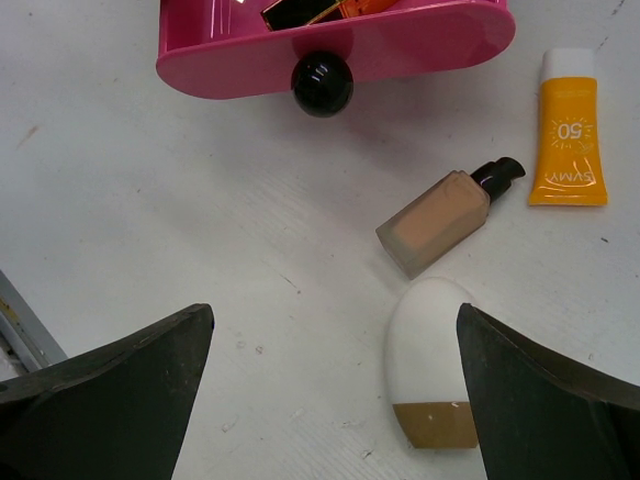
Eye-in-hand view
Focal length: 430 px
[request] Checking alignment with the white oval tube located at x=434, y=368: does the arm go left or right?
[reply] That's right.
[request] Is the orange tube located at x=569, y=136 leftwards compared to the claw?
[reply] No
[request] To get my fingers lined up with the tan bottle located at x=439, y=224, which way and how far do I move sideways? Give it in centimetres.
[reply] For the tan bottle located at x=439, y=224: 5.9 cm to the right.
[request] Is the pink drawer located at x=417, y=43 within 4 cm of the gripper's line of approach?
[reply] No
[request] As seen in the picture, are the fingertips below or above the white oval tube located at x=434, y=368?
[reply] In the picture, the fingertips are above the white oval tube located at x=434, y=368.
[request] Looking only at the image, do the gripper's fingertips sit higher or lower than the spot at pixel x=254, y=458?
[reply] The gripper's fingertips are higher in the image.
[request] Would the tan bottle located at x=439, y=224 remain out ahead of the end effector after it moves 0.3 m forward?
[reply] No
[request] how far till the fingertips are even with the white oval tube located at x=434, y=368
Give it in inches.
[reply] Still 1.1 in.
